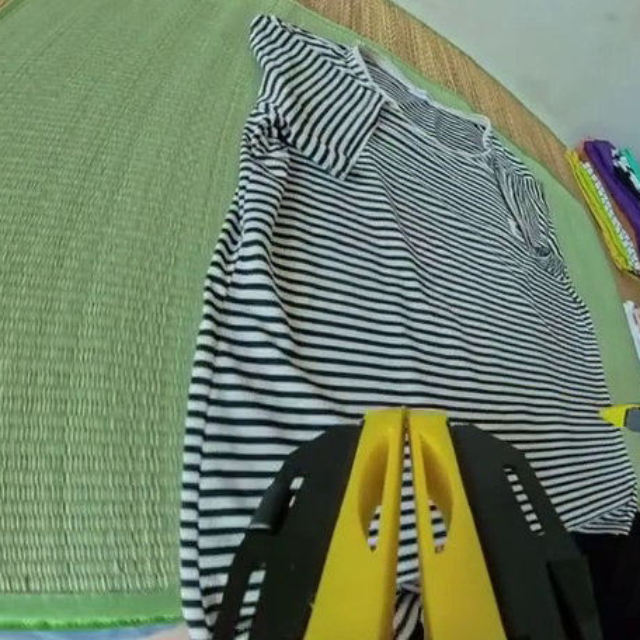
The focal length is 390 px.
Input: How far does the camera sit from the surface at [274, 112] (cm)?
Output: The depth is 30.9 cm.
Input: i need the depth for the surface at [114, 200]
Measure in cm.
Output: I'd estimate 23.0 cm.
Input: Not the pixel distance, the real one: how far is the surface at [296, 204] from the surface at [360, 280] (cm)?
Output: I'd say 7.1 cm.
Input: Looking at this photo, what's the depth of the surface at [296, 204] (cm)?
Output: Roughly 28.7 cm.
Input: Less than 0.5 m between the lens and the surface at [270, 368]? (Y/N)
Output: Y
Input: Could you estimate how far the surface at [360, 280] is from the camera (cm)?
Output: About 28.3 cm.
